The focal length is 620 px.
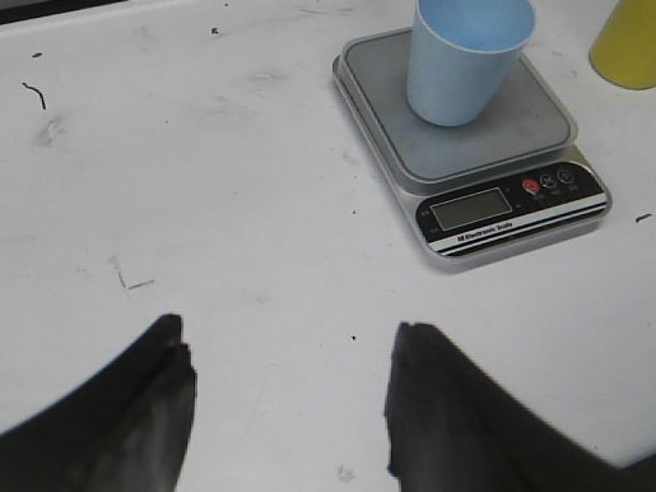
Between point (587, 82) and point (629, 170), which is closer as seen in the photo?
point (629, 170)

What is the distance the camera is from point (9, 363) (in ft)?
1.226

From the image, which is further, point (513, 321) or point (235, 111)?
point (235, 111)

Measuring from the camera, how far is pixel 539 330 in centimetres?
41.7

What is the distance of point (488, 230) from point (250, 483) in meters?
0.221

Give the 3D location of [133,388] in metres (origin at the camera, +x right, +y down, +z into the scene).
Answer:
(-0.028, 0.020, 0.089)

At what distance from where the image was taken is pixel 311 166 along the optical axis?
46.9 centimetres

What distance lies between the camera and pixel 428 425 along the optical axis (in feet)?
0.344

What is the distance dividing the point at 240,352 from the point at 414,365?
29.0cm

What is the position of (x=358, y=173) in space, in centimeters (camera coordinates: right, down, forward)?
(2.3, -5.4, 46.9)

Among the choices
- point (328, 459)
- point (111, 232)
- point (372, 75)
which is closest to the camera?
point (328, 459)

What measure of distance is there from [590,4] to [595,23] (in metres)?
0.028

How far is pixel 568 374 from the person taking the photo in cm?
40.3

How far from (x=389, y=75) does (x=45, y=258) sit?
27.8 cm

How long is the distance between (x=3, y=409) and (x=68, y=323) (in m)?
0.060

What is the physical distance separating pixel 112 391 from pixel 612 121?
0.518m

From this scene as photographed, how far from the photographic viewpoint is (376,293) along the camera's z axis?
41.9 centimetres

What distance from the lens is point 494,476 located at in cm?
8.1

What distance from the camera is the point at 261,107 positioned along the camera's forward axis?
19.47 inches

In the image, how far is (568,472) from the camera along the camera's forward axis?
0.247 feet

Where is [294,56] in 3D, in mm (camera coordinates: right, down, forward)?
(-28, -162, 528)

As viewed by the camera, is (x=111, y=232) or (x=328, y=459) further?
(x=111, y=232)

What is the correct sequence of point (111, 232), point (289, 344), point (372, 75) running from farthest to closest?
1. point (372, 75)
2. point (111, 232)
3. point (289, 344)
